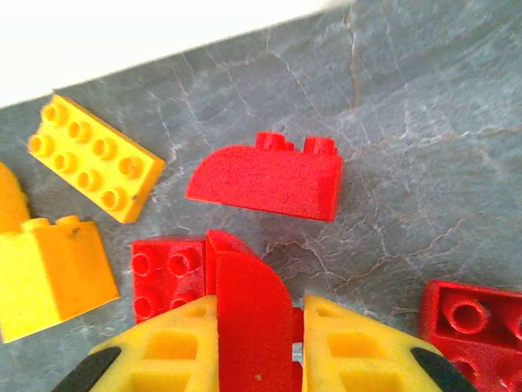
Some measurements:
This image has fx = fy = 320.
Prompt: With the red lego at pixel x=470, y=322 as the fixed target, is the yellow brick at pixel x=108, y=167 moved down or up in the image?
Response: down

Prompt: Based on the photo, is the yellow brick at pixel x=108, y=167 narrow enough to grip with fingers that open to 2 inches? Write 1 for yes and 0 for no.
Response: 1

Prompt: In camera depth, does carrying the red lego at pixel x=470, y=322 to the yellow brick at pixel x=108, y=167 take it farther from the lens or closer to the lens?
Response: farther

